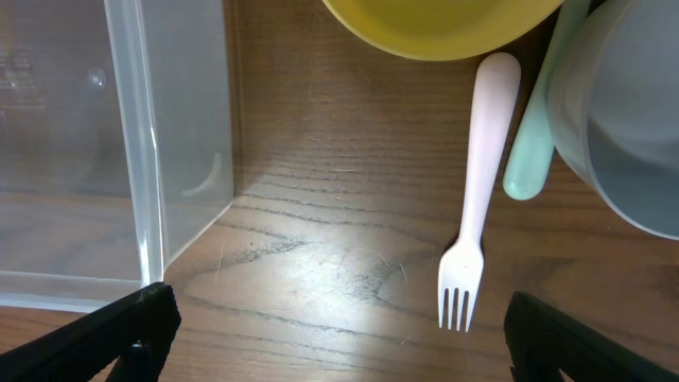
How far is the fork seen at x=477, y=191 away from pixel x=349, y=297?
Answer: 10.7 centimeters.
The fork seen at x=477, y=191 is how far from the camera?
Answer: 19.1 centimeters.
Tell me the distance from the viewpoint to the green handle seen at x=527, y=149.
Answer: 18.0 centimeters.
Where along the depth axis is pixel x=424, y=315, counting from the camera?
Answer: 22.5 centimeters.
Could you estimate how far pixel x=520, y=104 is from the camera?
Answer: 18.1 centimeters.
Given pixel x=592, y=70 and pixel x=408, y=152, return the one closer to the camera.
Answer: Pixel x=592, y=70.
Estimate, in the real 3D scene, the distance from the green handle seen at x=527, y=149 to pixel x=445, y=71.
Answer: 6.0 centimeters.
